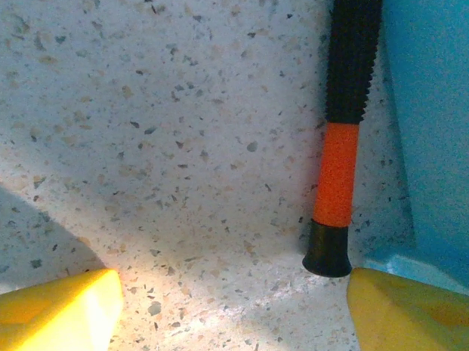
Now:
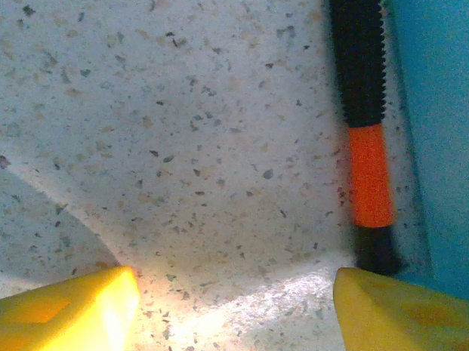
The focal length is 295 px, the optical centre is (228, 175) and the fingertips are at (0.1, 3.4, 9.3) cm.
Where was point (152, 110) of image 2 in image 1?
[131, 79]
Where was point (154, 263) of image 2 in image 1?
[137, 237]
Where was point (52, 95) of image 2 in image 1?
[26, 62]
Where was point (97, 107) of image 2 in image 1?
[73, 76]
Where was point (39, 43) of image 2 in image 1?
[10, 6]
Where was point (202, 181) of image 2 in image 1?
[185, 154]
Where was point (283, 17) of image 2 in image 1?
out of view
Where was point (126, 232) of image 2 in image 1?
[108, 206]
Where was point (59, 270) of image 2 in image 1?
[39, 246]
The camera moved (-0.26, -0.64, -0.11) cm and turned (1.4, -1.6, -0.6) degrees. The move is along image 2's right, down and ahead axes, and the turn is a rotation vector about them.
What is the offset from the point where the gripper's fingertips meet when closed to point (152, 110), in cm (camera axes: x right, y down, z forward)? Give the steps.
In image 1: (131, 79)
Lens distortion: small
Corrected for the turn = (131, 79) rotated by (-1.4, 1.6, 0.6) degrees = (142, 87)
Disparity in y = 87 - 110 = -23 px
Pixels from centre = 87 - 175 = -88 px
Depth = (focal length * move down - pixels from centre * move ahead) / disparity = (295 * (-0.64) - (-88) * (-0.11)) / (-23) = (-188.8 - 9.68) / (-23) = -198.48 / (-23) = 8.6 cm
Right of the camera = (x - centre x) * depth / focal length = (152 - 228) * 8.6 / 295 = -2.2 cm
Down from the camera = (y - centre y) * depth / focal length = (110 - 175) * 8.6 / 295 = -1.9 cm
From the fingertips = (right, down, depth) - fingertips = (-2.2, -1.9, 8.6) - (0.1, 3.4, 9.3) = (-2.3, -5.3, -0.7) cm
Between the fingers? no
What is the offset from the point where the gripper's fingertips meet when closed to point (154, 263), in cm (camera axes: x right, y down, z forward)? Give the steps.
In image 1: (137, 237)
Lens distortion: small
Corrected for the turn = (137, 237) rotated by (-1.4, 1.6, 0.6) degrees = (145, 243)
Disparity in y = 243 - 263 = -20 px
Pixels from centre = 243 - 175 = 68 px
Depth = (focal length * move down - pixels from centre * move ahead) / disparity = (295 * (-0.64) - 68 * (-0.11)) / (-20) = (-188.8 - (-7.48)) / (-20) = -181.32 / (-20) = 9.1 cm
Right of the camera = (x - centre x) * depth / focal length = (154 - 228) * 9.1 / 295 = -2.3 cm
Down from the camera = (y - centre y) * depth / focal length = (263 - 175) * 9.1 / 295 = 2.7 cm
From the fingertips = (right, down, depth) - fingertips = (-2.3, 2.7, 9.1) - (0.1, 3.4, 9.3) = (-2.4, -0.7, -0.2) cm
Between the fingers? maybe
